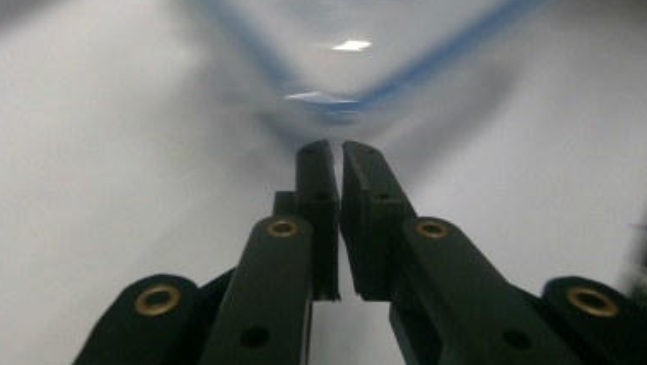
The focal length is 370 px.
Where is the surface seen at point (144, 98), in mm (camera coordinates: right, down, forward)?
(-72, -34, 146)

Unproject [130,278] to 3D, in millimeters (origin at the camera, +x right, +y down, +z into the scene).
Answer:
(-63, 32, 119)

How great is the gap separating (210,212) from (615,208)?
165 millimetres

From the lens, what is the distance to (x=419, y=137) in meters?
0.158

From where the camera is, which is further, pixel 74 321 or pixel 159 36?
pixel 159 36

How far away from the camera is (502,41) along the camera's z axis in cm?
18.9

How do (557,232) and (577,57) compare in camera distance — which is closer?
(557,232)

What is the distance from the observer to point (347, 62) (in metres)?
0.169

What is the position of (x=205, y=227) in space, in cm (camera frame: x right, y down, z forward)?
(-4.2, 1.6, 12.9)

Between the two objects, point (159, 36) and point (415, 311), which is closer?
point (415, 311)

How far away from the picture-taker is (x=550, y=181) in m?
0.159

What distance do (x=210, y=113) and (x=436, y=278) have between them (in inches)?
4.55

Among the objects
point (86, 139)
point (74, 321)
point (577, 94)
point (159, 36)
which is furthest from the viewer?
point (577, 94)

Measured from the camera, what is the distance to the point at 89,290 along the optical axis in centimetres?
11.5

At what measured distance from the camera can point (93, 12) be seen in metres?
0.159

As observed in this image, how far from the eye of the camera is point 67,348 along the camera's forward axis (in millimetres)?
108

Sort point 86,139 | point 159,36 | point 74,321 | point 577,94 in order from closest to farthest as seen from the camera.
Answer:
point 74,321, point 86,139, point 159,36, point 577,94

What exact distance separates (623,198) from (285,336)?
17.4cm

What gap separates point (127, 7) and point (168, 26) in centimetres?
2.1

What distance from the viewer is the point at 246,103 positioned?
0.499 feet

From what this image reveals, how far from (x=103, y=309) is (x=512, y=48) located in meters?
0.210

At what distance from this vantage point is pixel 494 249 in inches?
5.60

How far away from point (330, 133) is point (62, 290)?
107 mm
